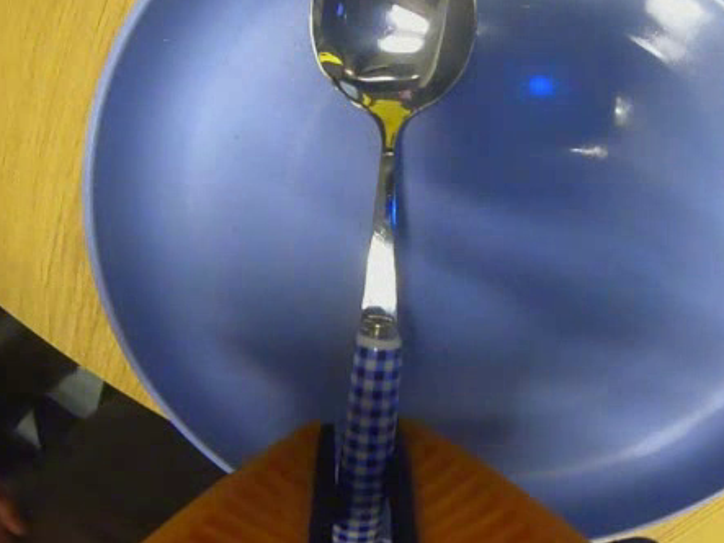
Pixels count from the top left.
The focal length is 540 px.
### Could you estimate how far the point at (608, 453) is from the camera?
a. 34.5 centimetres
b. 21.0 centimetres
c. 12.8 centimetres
c

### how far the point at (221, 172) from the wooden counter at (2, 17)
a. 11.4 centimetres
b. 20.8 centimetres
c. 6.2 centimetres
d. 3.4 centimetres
a

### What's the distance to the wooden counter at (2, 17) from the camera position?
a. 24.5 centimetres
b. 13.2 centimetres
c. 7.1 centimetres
b

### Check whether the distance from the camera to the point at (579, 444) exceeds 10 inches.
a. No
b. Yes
a

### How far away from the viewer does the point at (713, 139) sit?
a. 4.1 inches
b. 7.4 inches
a

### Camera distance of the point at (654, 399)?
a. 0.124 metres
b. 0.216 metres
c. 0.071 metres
a

